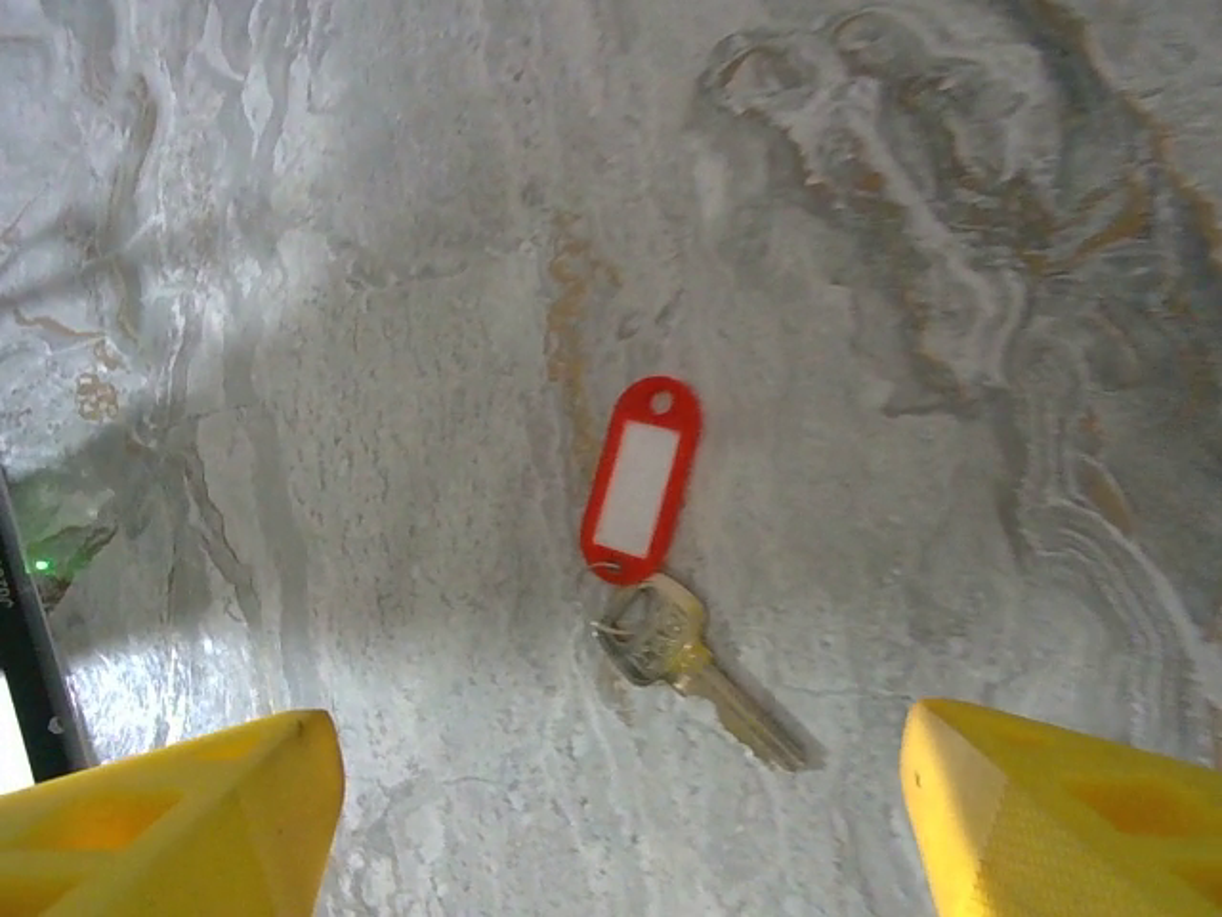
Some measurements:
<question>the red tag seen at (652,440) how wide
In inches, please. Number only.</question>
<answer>0.8</answer>
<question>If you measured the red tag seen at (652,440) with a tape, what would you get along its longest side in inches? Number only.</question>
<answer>1.9</answer>
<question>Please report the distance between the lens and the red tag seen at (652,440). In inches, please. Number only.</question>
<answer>6.8</answer>
